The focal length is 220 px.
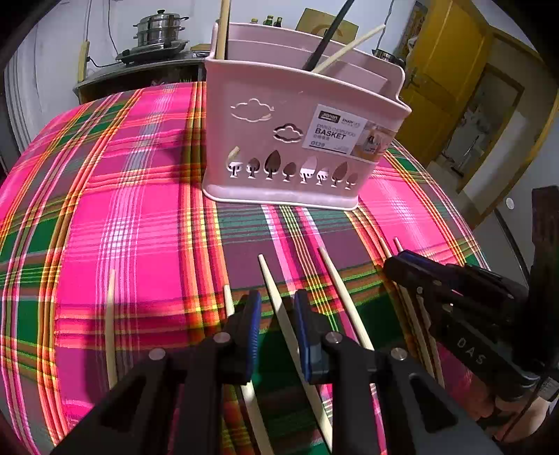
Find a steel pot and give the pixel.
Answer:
(157, 32)

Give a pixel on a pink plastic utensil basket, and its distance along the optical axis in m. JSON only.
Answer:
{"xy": [300, 139], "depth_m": 0.134}

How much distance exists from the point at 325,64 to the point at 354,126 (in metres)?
0.05

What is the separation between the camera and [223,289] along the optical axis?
127 millimetres

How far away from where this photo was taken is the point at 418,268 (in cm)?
13.0

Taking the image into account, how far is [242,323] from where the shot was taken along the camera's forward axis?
0.09 meters

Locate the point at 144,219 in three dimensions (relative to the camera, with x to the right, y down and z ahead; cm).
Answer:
(-10.1, -1.6, 14.2)

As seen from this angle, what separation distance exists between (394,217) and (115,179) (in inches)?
11.33

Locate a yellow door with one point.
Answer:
(447,80)

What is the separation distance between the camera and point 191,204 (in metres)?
0.16

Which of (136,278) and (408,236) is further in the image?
(408,236)

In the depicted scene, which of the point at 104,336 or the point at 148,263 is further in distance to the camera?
the point at 148,263

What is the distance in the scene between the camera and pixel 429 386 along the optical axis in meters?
0.04

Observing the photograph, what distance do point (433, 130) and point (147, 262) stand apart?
2.03m

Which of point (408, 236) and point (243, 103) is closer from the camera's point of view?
point (243, 103)

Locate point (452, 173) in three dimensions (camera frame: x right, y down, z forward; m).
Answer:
(2.886, -1.101, 2.520)

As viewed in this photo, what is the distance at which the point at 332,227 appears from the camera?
175 millimetres

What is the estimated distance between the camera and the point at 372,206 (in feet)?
0.67

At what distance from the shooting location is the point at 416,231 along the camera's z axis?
20.1 cm

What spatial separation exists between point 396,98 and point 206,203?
180 mm
